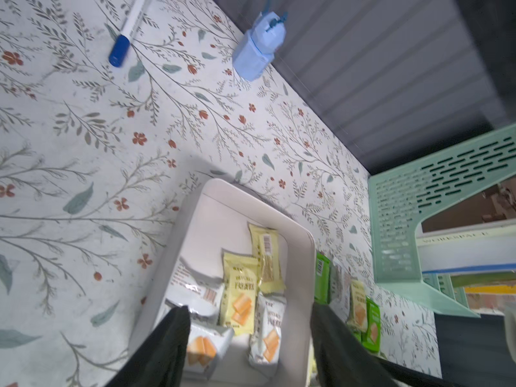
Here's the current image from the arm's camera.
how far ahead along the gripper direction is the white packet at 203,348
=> 6.4 centimetres
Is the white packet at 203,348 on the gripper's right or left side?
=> left
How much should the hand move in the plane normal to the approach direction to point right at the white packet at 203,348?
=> left 4.3 centimetres and down 13.7 centimetres
